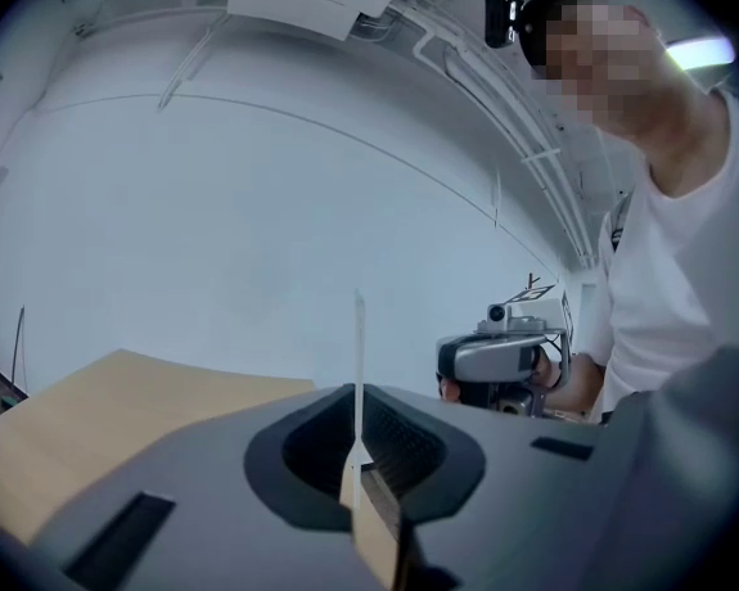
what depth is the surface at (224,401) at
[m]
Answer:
0.543 metres
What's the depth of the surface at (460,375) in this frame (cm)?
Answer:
12.7 centimetres
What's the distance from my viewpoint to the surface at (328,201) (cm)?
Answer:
91.6 centimetres
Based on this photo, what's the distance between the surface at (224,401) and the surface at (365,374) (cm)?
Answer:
75.1 centimetres
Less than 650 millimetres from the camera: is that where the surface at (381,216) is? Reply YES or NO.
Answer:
NO
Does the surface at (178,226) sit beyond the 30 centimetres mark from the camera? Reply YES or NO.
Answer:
YES
